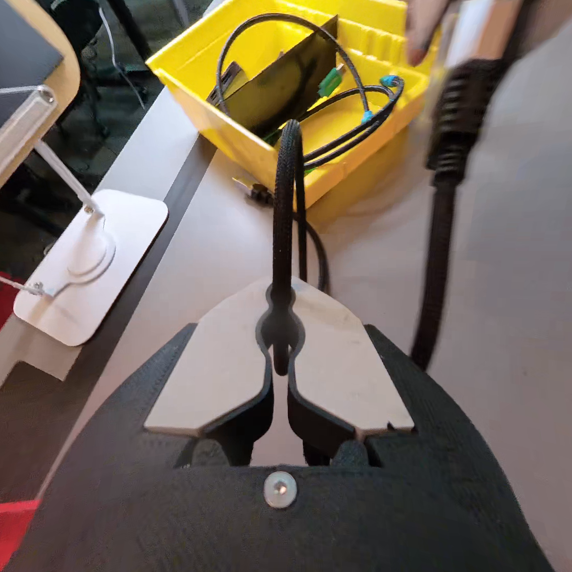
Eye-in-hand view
d(the spot at pixel (x=323, y=393), the spot at pixel (x=61, y=18)) (cm) = 246.5
the spot at pixel (x=323, y=393) camera distance (cm) = 7.1
more remote of the spot at pixel (x=59, y=146) and the spot at pixel (x=229, y=454) = spot at pixel (x=59, y=146)
camera-to-spot at pixel (x=61, y=18) distance (cm) = 159.8
the spot at pixel (x=390, y=7) depth (cm) = 30.7
range the spot at pixel (x=390, y=7) to the spot at pixel (x=478, y=448) (cm) = 41.1
